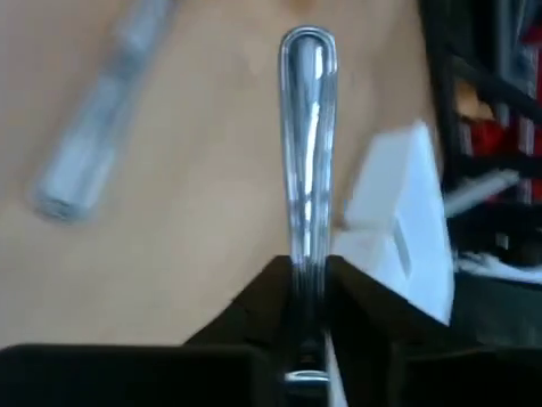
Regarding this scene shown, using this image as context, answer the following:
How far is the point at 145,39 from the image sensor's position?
15.1 centimetres

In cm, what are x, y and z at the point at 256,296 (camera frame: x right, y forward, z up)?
(-0.3, 7.5, -1.9)

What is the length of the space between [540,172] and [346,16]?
0.47 m

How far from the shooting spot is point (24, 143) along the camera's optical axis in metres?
0.12

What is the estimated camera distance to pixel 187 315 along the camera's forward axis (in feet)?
0.59

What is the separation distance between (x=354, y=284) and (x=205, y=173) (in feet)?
0.39

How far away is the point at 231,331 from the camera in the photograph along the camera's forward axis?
61 mm

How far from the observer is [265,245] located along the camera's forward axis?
0.752 ft

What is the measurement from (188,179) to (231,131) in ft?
0.13

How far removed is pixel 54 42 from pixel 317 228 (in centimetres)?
10.7

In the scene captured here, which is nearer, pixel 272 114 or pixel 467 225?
pixel 272 114

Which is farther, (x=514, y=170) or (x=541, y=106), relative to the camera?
(x=514, y=170)

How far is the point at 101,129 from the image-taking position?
0.14 meters

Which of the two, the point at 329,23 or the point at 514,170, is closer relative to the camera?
the point at 329,23

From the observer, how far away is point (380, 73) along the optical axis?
0.38 m

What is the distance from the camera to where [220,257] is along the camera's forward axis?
7.72 inches

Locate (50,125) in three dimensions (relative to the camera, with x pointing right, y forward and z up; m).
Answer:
(-0.075, 0.123, 0.026)
